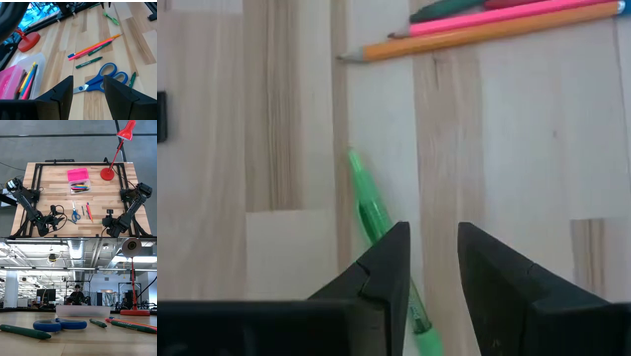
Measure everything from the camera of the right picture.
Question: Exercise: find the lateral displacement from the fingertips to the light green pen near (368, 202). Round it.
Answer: 1 inch left.

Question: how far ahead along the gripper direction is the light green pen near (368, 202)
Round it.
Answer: 2 inches.

